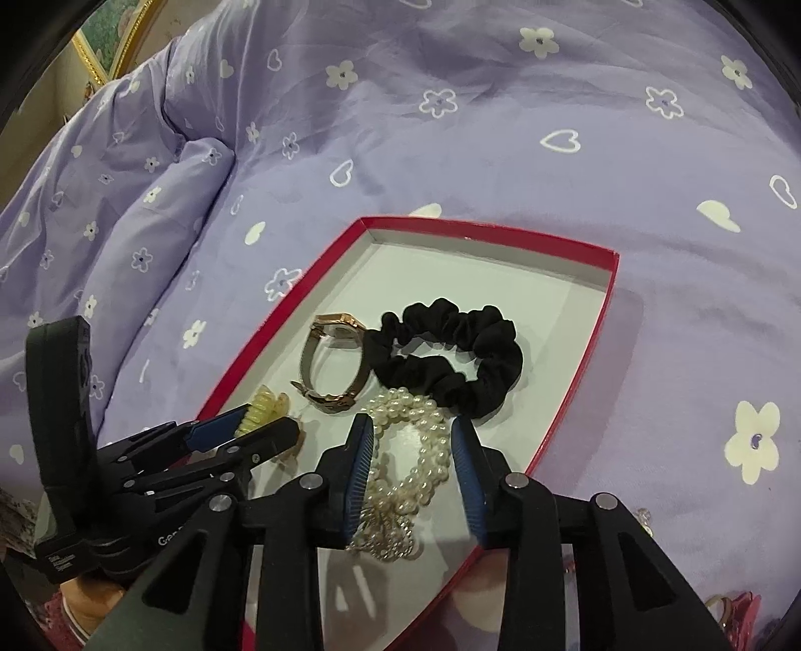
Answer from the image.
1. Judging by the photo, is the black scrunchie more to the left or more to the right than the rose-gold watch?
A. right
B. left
A.
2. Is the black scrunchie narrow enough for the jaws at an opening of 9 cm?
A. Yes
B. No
A.
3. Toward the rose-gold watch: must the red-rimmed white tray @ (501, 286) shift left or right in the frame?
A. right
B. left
B.
